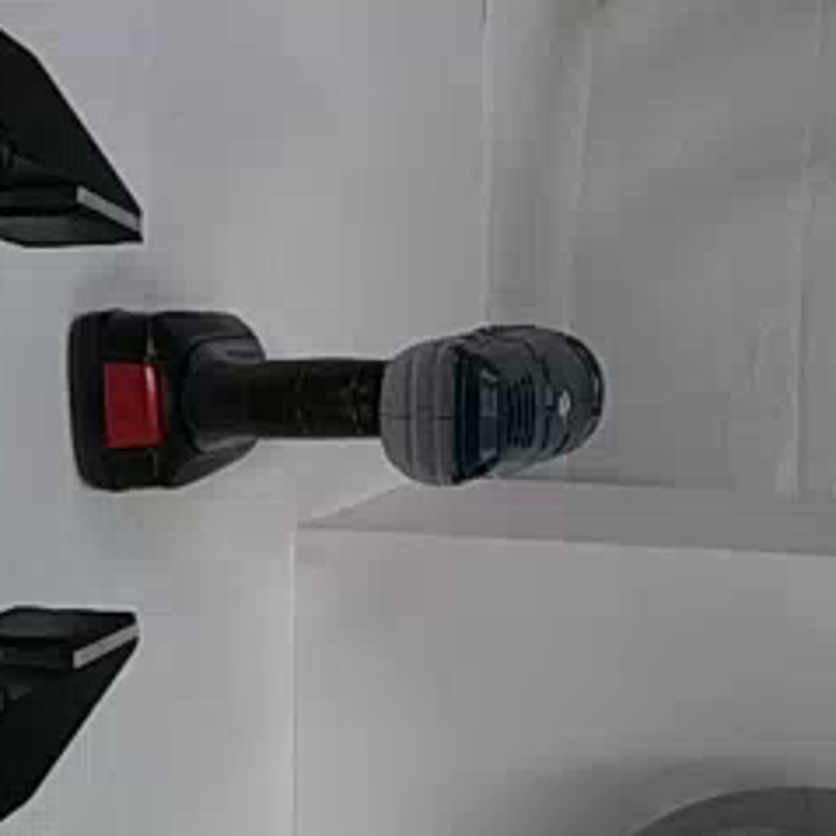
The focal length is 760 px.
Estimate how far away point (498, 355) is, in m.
0.222
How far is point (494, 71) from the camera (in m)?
0.989
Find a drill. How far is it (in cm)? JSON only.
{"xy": [484, 404], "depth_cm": 20.9}
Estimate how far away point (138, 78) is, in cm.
29.0
